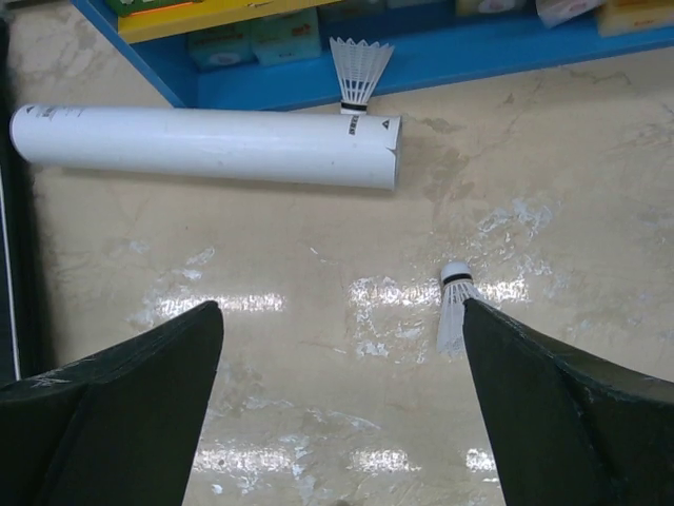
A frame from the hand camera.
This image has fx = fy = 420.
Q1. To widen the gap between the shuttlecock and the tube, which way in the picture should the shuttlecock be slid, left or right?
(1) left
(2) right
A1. (2) right

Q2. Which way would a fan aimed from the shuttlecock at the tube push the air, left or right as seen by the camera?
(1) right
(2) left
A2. (2) left

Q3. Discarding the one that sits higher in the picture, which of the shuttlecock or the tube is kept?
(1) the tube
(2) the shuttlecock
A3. (2) the shuttlecock

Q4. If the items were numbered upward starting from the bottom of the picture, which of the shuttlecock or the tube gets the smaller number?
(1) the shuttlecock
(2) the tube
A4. (1) the shuttlecock

